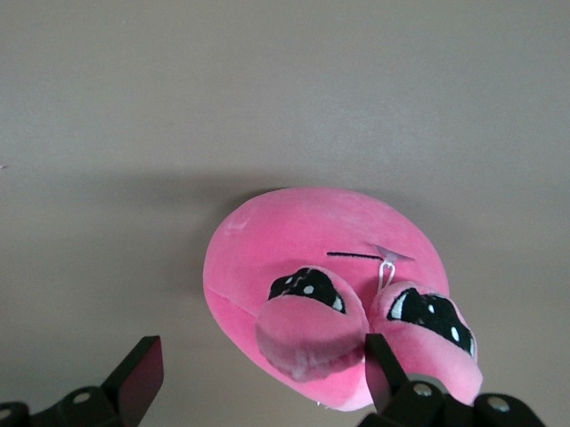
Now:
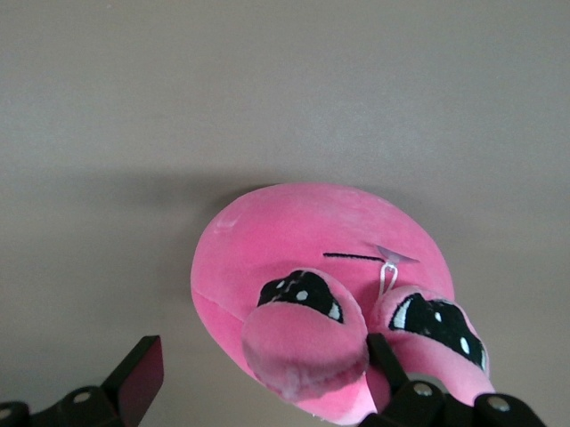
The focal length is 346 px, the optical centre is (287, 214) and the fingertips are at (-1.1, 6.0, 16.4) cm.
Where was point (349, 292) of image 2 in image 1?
[351, 287]
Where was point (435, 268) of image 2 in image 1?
[430, 266]
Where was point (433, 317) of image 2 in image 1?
[427, 309]
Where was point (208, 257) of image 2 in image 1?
[220, 257]
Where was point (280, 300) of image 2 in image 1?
[289, 293]
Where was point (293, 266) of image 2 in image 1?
[299, 264]
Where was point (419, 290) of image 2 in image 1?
[414, 285]
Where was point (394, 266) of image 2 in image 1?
[391, 264]
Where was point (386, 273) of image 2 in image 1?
[384, 270]
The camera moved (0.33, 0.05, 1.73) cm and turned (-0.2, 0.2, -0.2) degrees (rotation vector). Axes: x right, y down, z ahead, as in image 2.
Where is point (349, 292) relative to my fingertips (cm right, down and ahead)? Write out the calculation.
Same point in image 1: (351, 287)
Lens distortion: small
With the camera's turn undone = (351, 287) rotated by (0.2, -0.2, 0.2) degrees = (349, 286)
Parallax in y = 286 - 292 = -6 px, too small to triangulate
Depth ≈ 16.9 cm
Right of the camera = (x - centre x) · depth / focal length = (349 - 287) · 16.9 / 346 = 3.0 cm
Down from the camera = (y - centre y) · depth / focal length = (292 - 214) · 16.9 / 346 = 3.8 cm
Offset = (right, down, depth) - fingertips = (3.0, 3.8, 16.9) - (-1.1, 6.0, 16.4) = (4.1, -2.2, 0.5) cm
Between the fingers? no
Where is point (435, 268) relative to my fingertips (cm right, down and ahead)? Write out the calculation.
Same point in image 1: (430, 266)
Lens distortion: small
With the camera's turn undone = (430, 266) rotated by (0.2, -0.2, 0.2) degrees = (428, 265)
Parallax in x = 428 - 435 = -7 px, too small to triangulate
Depth ≈ 19.2 cm
Right of the camera = (x - centre x) · depth / focal length = (435 - 287) · 19.2 / 346 = 8.2 cm
Down from the camera = (y - centre y) · depth / focal length = (268 - 214) · 19.2 / 346 = 3.0 cm
Offset = (right, down, depth) - fingertips = (8.2, 3.0, 19.2) - (-1.1, 6.0, 16.4) = (9.3, -3.0, 2.8) cm
Between the fingers? no
